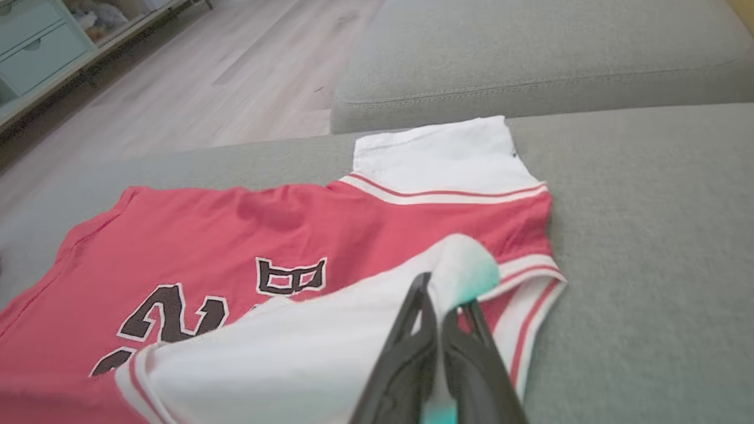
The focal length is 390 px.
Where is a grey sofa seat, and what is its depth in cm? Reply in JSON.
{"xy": [535, 25], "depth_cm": 50.2}
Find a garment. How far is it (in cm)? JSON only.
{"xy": [192, 256], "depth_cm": 29.9}
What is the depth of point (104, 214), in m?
0.369
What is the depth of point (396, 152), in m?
0.323
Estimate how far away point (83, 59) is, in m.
1.760
